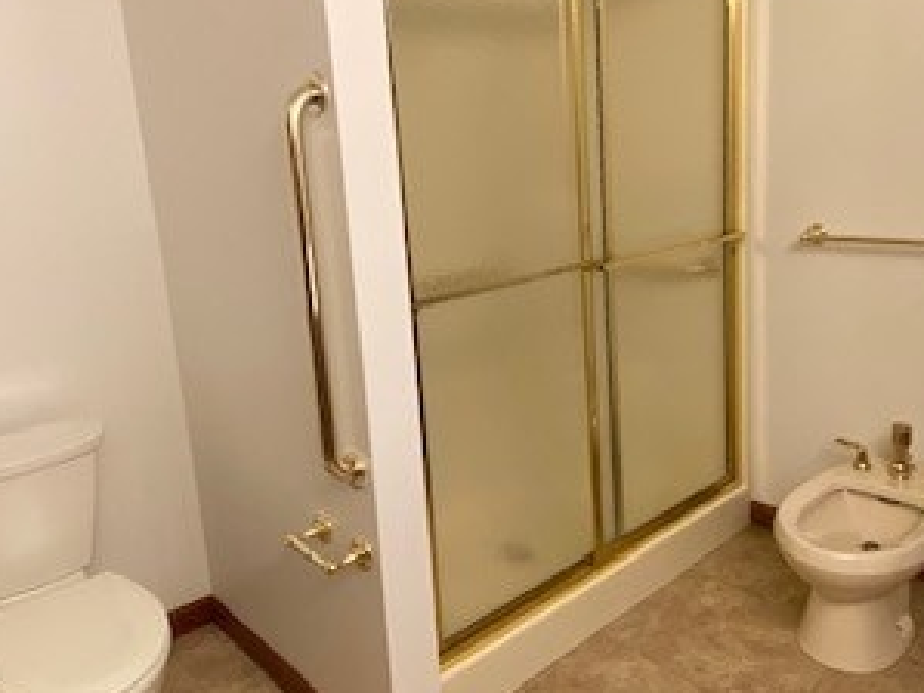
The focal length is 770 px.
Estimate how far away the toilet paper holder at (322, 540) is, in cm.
161.5
